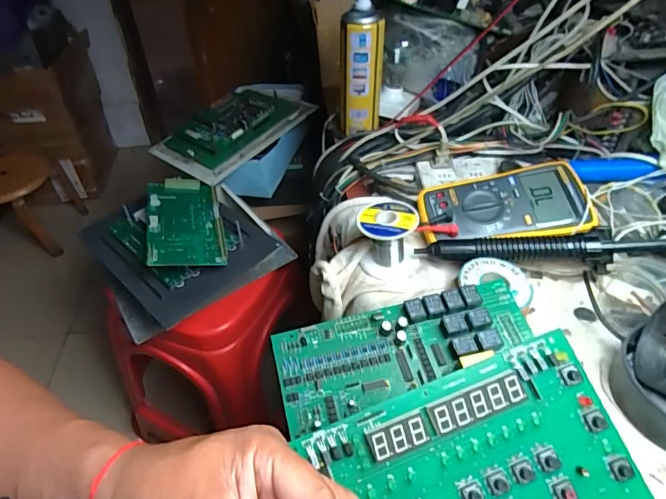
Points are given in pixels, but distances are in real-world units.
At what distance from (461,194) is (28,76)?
4.475 ft

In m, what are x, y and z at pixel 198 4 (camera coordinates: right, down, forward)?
(-0.320, -0.580, 1.015)

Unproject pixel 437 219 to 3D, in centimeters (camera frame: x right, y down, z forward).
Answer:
(11.5, -3.7, 54.2)

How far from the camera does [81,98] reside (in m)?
1.469

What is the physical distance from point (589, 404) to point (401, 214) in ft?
0.791

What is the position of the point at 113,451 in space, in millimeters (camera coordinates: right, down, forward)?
(-123, 111, 260)

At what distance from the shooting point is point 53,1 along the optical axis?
138.8 cm

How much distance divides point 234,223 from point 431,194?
36.4 centimetres

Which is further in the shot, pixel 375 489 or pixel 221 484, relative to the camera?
pixel 375 489

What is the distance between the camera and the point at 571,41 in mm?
651

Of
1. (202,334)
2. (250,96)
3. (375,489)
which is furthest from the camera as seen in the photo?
(250,96)

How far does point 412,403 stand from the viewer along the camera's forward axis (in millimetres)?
333

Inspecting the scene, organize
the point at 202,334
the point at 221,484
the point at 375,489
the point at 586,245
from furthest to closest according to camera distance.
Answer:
the point at 202,334
the point at 586,245
the point at 375,489
the point at 221,484

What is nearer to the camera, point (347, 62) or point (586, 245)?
point (586, 245)

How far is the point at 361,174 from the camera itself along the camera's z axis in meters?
0.665

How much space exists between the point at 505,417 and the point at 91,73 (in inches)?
70.05

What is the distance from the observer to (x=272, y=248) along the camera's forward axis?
30.21 inches

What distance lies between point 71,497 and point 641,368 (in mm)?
438

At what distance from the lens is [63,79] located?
1.355 m

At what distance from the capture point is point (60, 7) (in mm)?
1410

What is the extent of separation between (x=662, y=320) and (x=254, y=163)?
0.653 metres

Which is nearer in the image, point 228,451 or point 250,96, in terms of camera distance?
point 228,451

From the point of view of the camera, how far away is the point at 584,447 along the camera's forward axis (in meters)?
0.334
